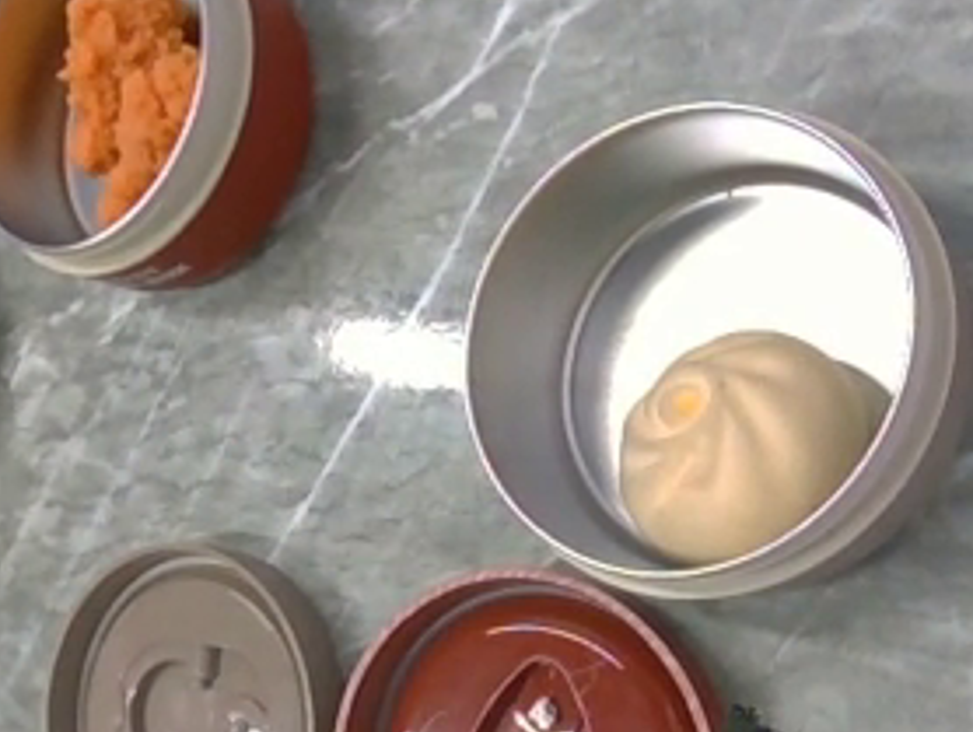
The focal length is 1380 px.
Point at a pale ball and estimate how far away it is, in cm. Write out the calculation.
Pixel: (747, 429)
Opposite edges: (648, 544), (821, 351)
Size in pixels = sqrt((821 - 648)**2 + (544 - 351)**2) = 259 px
True size ~ 5.9 cm
Distance from the camera = focal length * true size / size in pixels = 1380 * 5.9 / 259 = 31.4 cm
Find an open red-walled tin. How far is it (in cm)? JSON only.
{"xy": [271, 113], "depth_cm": 41.8}
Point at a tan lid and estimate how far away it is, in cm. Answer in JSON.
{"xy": [190, 723], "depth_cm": 45.8}
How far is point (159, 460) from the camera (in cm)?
47.6
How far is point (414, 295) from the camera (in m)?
0.420
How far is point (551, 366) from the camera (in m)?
0.372
